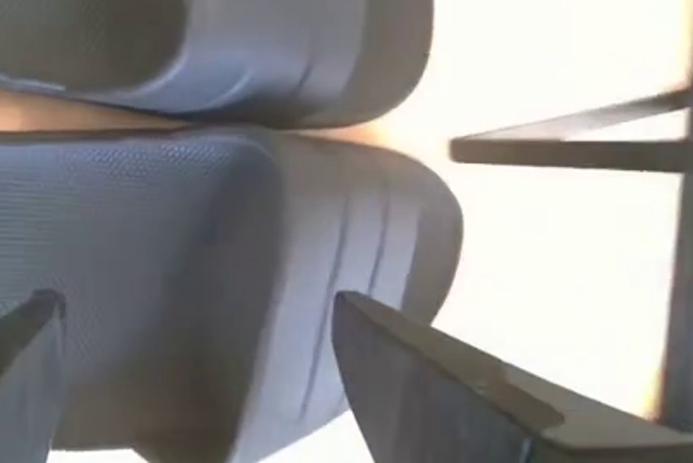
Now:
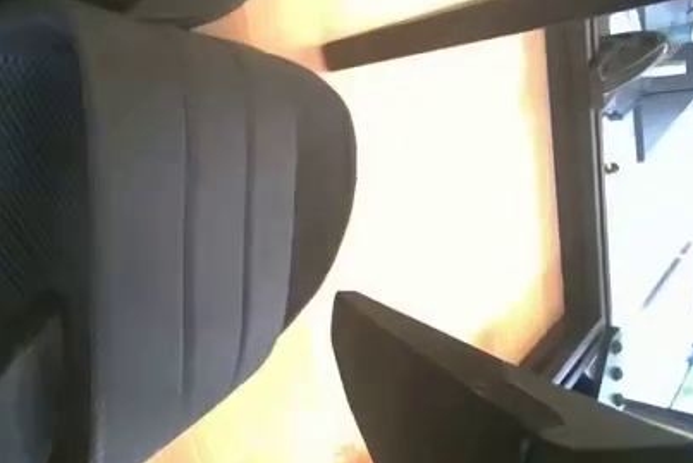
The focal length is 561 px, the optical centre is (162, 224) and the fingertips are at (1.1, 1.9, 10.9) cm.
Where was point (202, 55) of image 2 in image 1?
[357, 171]
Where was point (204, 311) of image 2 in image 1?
[324, 358]
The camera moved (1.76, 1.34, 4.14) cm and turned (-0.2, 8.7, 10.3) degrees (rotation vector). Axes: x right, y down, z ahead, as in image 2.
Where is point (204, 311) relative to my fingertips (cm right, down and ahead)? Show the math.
Same point in image 1: (324, 358)
Lens distortion: small
Without the rotation = (324, 358) rotated by (0.2, -8.7, -10.3) degrees = (255, 329)
Disparity in x = 255 − 204 = 51 px
Pixels from centre = 255 − 162 = 93 px
Depth = (focal length × move right − pixels from centre × move ahead) / disparity = (561 × 1.76 − 93 × 4.14) / 51 = (987.36 − 385.02) / 51 = 602.34 / 51 = 11.8 cm
Right of the camera = (x − centre x) × depth / focal length = (204 − 162) × 11.8 / 561 = 0.9 cm
Down from the camera = (y − centre y) × depth / focal length = (311 − 224) × 11.8 / 561 = 1.8 cm
Offset = (right, down, depth) − fingertips = (0.9, 1.8, 11.8) − (1.1, 1.9, 10.9) = (-0.2, -0.1, 0.9) cm
If I closed now, would that point be between the fingertips? maybe
